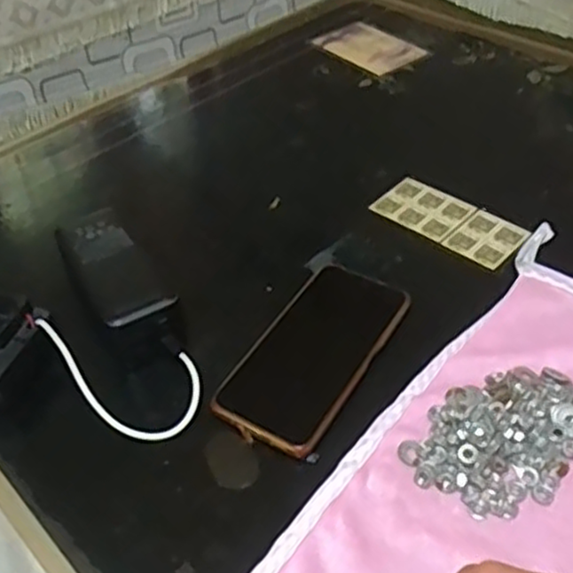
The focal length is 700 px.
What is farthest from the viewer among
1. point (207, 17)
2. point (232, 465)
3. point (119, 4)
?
point (207, 17)

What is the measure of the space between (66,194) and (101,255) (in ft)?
0.564

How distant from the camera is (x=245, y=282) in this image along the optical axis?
1.832 feet

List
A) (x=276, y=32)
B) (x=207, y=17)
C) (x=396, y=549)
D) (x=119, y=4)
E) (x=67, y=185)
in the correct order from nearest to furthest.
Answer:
(x=396, y=549) → (x=67, y=185) → (x=276, y=32) → (x=119, y=4) → (x=207, y=17)

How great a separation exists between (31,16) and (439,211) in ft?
2.928

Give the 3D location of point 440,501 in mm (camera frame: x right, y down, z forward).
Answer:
(90, 126, 426)

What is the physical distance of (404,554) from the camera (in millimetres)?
404

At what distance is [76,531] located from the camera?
1.379 ft

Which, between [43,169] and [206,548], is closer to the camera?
[206,548]

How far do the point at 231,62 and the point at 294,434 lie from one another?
1.712 ft

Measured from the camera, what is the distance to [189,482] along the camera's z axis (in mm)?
442

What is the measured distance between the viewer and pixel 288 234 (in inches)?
23.69

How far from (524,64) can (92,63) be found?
0.825 metres

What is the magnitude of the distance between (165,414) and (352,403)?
125 mm

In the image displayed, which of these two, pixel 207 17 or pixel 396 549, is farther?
pixel 207 17

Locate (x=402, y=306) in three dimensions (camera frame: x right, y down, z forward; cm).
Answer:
(8.6, 1.5, 53.1)

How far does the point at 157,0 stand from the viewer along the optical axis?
4.376 feet

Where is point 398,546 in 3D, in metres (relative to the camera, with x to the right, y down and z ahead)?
(0.063, 0.146, 0.407)

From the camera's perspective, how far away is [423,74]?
2.645 feet

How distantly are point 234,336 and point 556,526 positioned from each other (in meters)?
0.239

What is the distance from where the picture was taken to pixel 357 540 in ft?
1.342

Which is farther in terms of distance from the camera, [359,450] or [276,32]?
[276,32]

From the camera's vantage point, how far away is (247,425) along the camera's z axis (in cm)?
46.5
